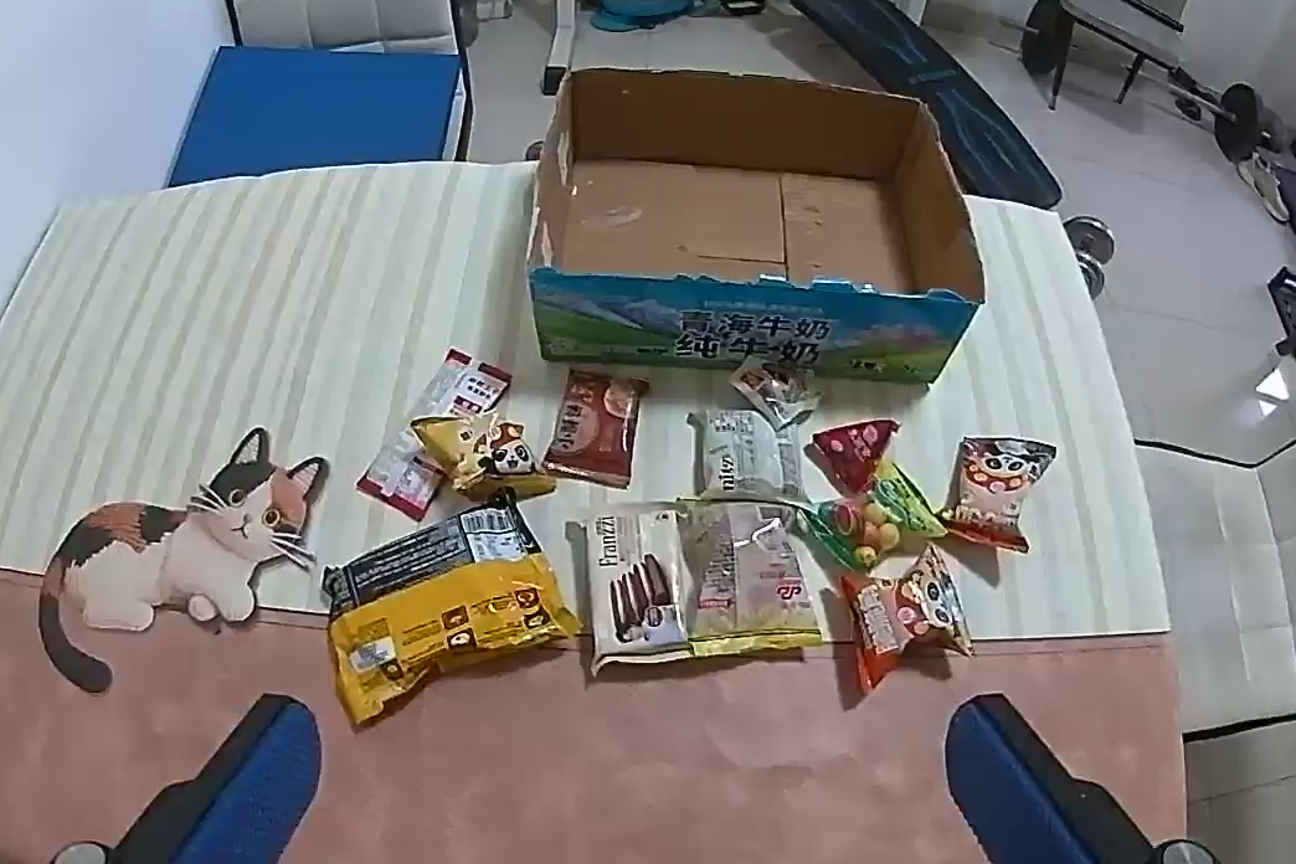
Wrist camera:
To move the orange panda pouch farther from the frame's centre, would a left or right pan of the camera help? Left.
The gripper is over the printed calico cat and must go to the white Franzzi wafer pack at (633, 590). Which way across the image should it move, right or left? Right.
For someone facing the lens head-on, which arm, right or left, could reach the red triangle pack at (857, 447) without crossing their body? Left.
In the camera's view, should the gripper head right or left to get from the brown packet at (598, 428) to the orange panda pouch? Right.
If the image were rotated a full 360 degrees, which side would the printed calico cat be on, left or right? Left.
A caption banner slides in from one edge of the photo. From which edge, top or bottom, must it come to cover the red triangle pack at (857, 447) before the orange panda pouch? Top.
